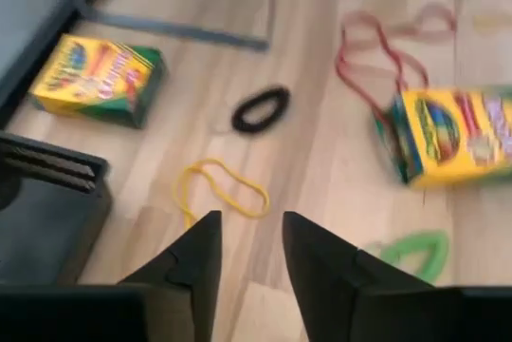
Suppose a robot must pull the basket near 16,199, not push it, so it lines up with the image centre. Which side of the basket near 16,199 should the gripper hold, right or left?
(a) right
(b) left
(a)
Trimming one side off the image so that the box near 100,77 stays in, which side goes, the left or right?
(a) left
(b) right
(b)
